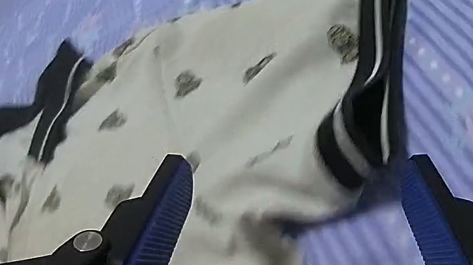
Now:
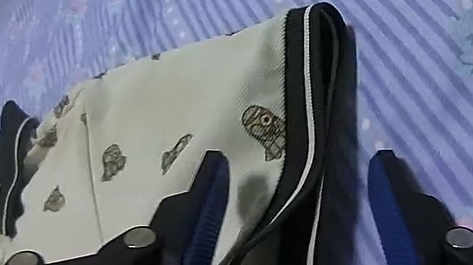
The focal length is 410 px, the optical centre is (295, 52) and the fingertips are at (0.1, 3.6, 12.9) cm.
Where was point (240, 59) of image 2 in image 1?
[322, 1]
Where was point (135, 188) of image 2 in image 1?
[210, 100]
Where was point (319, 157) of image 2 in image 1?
[386, 58]
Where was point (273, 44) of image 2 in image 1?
out of view
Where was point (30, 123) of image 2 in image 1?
[83, 63]
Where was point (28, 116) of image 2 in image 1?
[82, 57]
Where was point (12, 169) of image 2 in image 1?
[60, 99]
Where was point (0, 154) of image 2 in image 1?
[44, 90]
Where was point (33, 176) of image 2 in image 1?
[83, 106]
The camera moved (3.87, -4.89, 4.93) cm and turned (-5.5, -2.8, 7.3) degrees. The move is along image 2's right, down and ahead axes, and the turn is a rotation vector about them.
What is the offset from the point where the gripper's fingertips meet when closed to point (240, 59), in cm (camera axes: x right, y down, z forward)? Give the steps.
In image 1: (322, 1)
Lens distortion: small
Corrected for the turn = (322, 1) rotated by (5.5, 2.8, -7.3) degrees = (333, -44)
Disparity in y = -44 - 59 = -103 px
Pixels from centre = -44 - 52 = -96 px
Depth = (focal length × move down - pixels from centre × move ahead) / disparity = (410 × (-4.89) - (-96) × 4.93) / (-103) = (-2004.9 - (-473.28)) / (-103) = -1531.62 / (-103) = 14.9 cm
Right of the camera = (x - centre x) × depth / focal length = (240 - 295) × 14.9 / 410 = -2.0 cm
Down from the camera = (y - centre y) × depth / focal length = (59 - 52) × 14.9 / 410 = 0.3 cm
Offset = (right, down, depth) - fingertips = (-2.0, 0.3, 14.9) - (0.1, 3.6, 12.9) = (-2.1, -3.3, 2.0) cm
If I closed now, would that point be between the fingertips? no
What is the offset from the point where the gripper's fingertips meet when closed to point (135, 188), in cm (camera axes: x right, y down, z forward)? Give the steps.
In image 1: (210, 100)
Lens distortion: too large to triangulate
Estimated depth ≈ 15.3 cm
Right of the camera ≈ -6.6 cm
Down from the camera ≈ 5.6 cm
Offset = (right, down, depth) - fingertips = (-6.6, 5.6, 15.3) - (0.1, 3.6, 12.9) = (-6.7, 2.0, 2.4) cm
If I closed now, would that point be between the fingertips? no
